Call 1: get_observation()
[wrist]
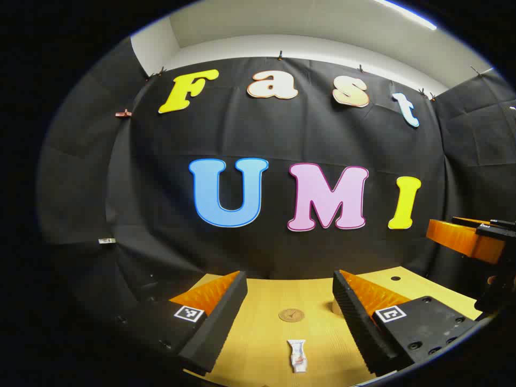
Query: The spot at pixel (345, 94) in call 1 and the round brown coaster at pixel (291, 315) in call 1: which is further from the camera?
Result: the spot at pixel (345, 94) in call 1
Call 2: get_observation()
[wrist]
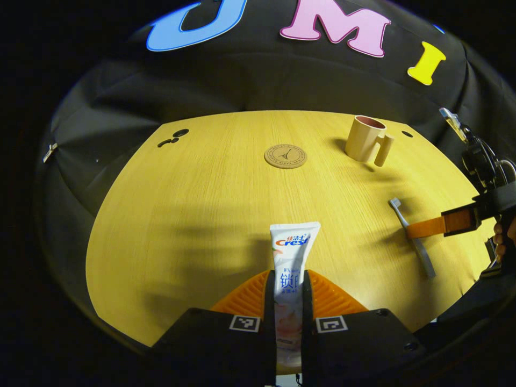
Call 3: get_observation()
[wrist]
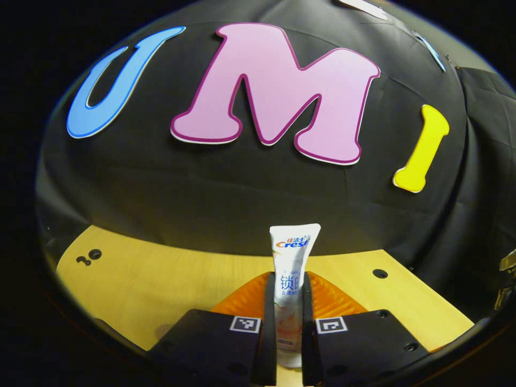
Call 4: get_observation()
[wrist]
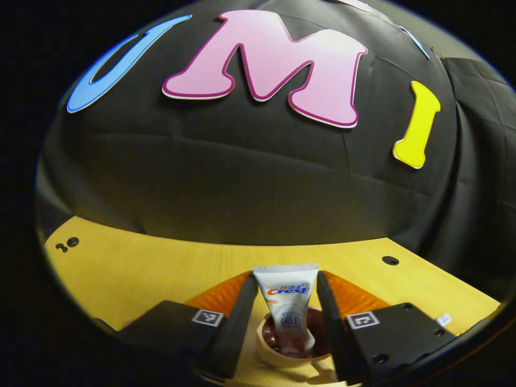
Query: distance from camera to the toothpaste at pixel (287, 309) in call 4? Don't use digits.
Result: one hundred eleven millimetres
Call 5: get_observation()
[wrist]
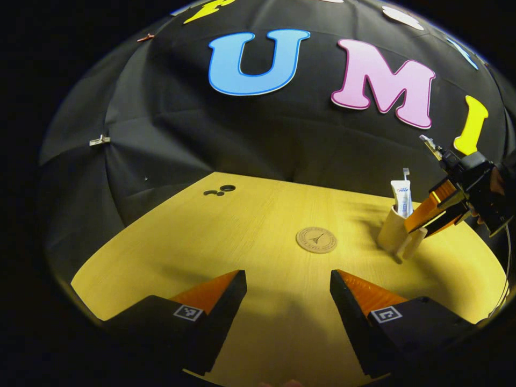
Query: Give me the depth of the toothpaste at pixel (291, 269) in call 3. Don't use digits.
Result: one hundred twenty-five millimetres
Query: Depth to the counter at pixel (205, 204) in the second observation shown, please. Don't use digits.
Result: two hundred eighty-four millimetres
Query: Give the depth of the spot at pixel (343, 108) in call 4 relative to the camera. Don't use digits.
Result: two hundred sixty-two millimetres
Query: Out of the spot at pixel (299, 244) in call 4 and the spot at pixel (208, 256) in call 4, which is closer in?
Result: the spot at pixel (208, 256) in call 4
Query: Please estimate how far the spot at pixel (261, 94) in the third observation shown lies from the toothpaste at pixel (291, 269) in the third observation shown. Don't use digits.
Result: two hundred ninety millimetres
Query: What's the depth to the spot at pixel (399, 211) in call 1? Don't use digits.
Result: six hundred eighteen millimetres
